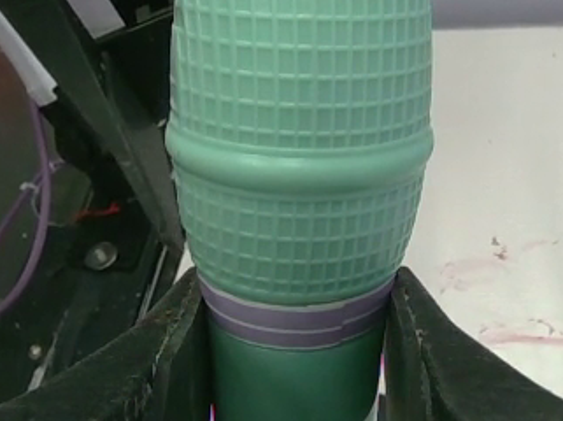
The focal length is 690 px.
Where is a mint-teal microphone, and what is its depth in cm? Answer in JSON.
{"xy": [302, 53], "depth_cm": 9.5}
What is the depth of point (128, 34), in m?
0.281
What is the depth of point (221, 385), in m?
0.123
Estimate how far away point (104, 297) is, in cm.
61.0
